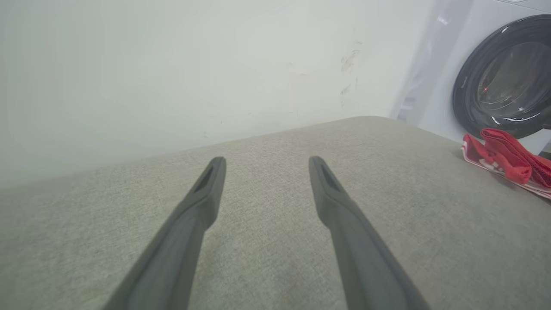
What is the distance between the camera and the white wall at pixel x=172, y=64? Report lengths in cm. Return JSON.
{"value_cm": 37.3}
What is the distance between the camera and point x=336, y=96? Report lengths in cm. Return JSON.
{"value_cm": 67.2}
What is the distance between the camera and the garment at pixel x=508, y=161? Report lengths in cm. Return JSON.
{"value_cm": 29.5}
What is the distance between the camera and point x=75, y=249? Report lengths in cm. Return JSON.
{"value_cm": 14.0}
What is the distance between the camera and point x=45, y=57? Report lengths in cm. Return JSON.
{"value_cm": 27.4}
